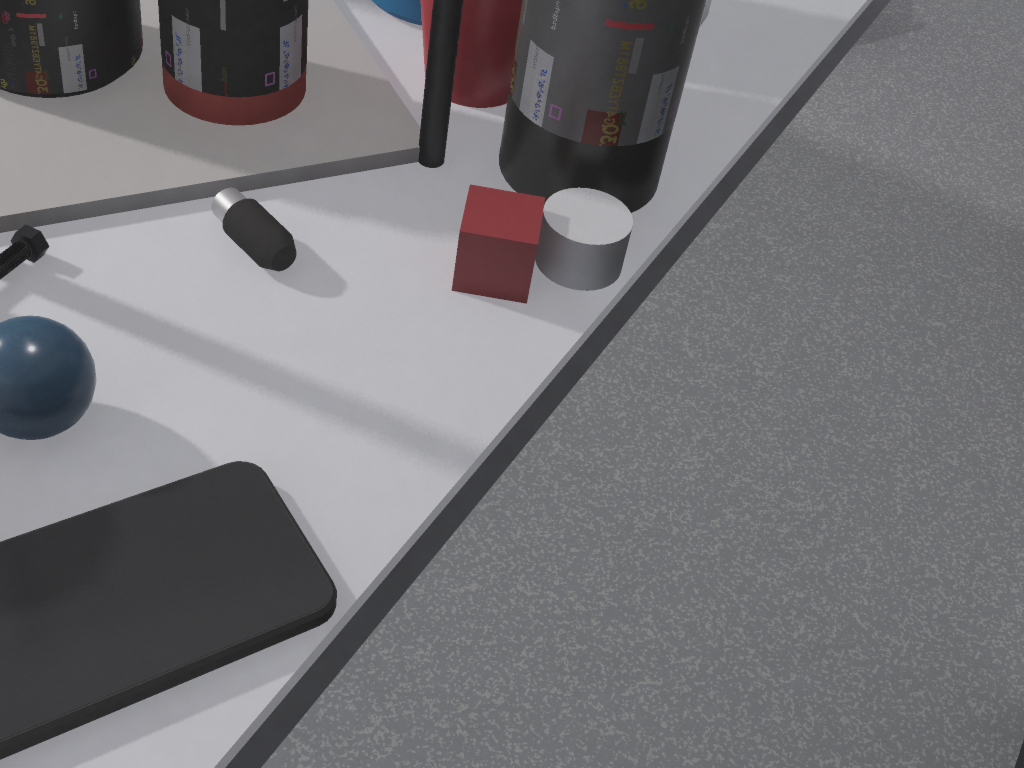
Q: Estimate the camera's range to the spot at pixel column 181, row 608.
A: roughly 416 millimeters
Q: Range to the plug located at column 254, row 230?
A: roughly 536 millimeters
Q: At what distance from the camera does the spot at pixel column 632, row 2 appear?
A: roughly 522 millimeters
